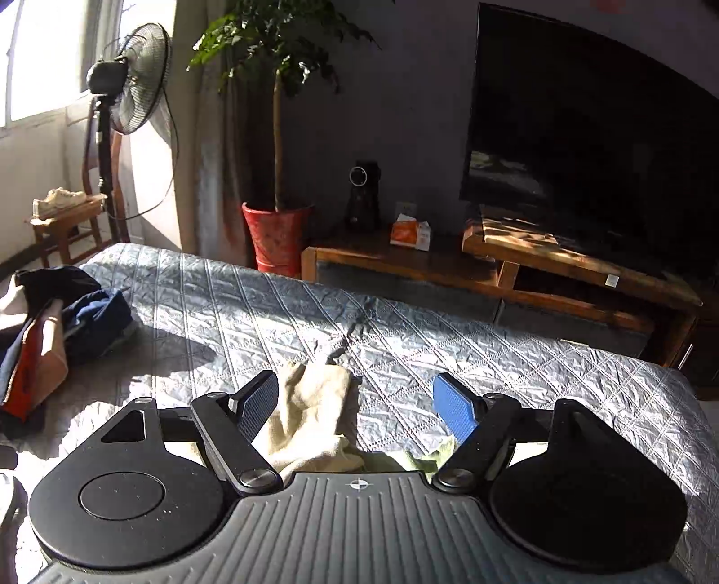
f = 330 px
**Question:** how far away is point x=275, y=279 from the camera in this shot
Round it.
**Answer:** 22 in

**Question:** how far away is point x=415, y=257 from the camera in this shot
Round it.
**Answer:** 40 in

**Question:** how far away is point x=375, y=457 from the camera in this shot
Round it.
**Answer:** 11 in

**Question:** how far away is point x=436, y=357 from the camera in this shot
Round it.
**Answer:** 17 in

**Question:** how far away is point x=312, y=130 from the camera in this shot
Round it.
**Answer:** 39 in

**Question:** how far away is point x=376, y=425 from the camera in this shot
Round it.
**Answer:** 13 in

